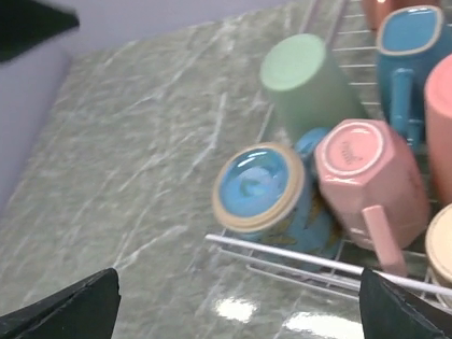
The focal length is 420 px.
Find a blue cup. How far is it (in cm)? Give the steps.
Location: (266, 197)
Endpoints: (215, 181), (325, 206)
Size in the image = sqrt((325 - 215)^2 + (206 - 181)^2) = 113 px
Actual size ≈ 9.6 cm
Distance from the camera = focal length * actual size / size in the image = 420 * 9.6 / 113 = 35.7 cm
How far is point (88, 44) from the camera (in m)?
0.900
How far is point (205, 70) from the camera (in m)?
0.696
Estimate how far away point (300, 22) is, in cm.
63.1
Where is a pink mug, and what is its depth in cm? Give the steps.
Location: (368, 175)
Endpoints: (340, 220), (418, 170)
Size in the image = sqrt((418 - 340)^2 + (220 - 170)^2) = 93 px
Actual size ≈ 7.1 cm
Distance from the camera = focal length * actual size / size in the image = 420 * 7.1 / 93 = 32.1 cm
